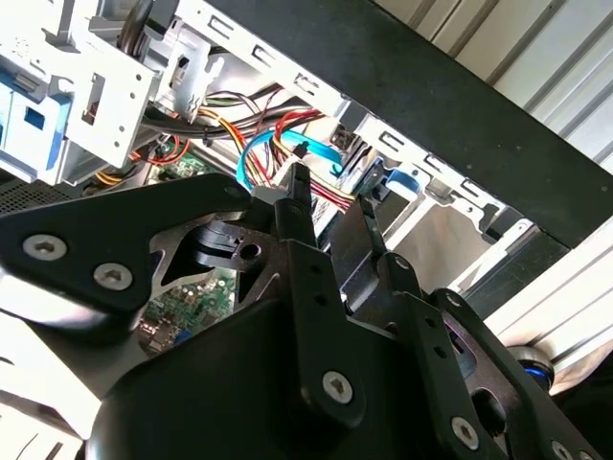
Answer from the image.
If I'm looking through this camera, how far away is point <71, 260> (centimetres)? Close to 6.7 centimetres.
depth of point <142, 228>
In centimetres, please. About 8.2 centimetres.
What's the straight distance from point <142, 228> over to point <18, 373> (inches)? It's about 1.4 inches.
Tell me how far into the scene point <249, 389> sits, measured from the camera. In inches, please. Maybe 2.5 inches.
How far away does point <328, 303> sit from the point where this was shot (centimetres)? That's 8.2 centimetres.
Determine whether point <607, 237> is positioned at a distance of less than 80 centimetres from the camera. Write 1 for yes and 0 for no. 1
